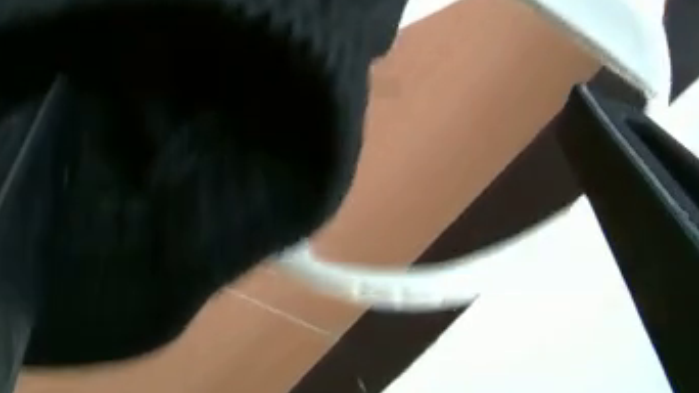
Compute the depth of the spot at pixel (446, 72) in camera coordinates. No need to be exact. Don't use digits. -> sixty-three centimetres
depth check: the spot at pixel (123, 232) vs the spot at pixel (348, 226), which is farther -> the spot at pixel (348, 226)
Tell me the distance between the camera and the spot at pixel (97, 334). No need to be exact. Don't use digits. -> fifteen centimetres
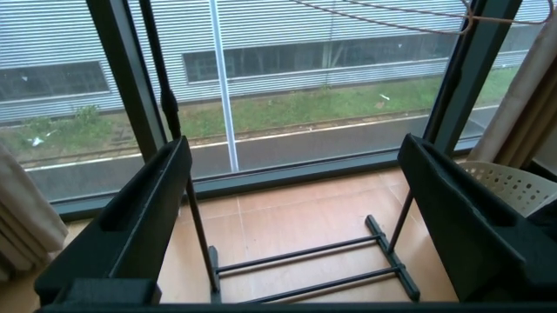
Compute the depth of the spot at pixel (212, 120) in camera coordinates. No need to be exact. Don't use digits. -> one hundred thirty-one centimetres
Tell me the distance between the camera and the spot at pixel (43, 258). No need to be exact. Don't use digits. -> one hundred fourteen centimetres
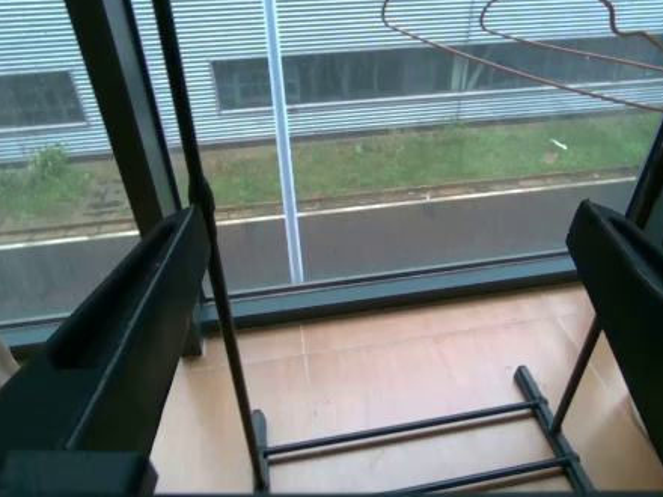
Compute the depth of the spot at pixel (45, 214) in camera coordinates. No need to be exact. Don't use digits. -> one hundred twenty-eight centimetres
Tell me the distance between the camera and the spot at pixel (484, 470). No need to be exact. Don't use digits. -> one hundred sixteen centimetres
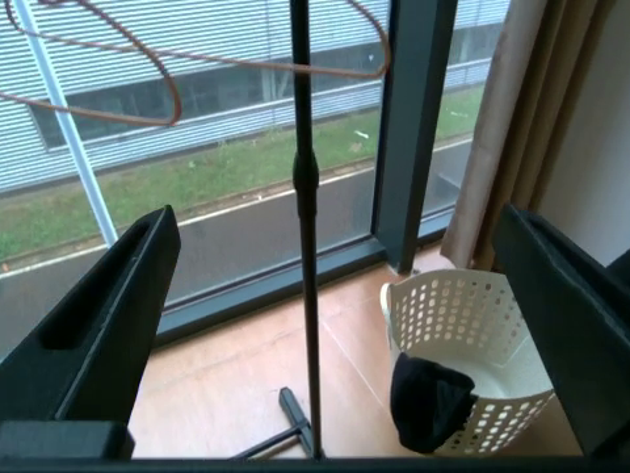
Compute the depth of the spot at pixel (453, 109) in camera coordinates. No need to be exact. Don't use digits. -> one hundred thirty-five centimetres
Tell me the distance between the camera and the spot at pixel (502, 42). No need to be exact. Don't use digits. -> one hundred eight centimetres
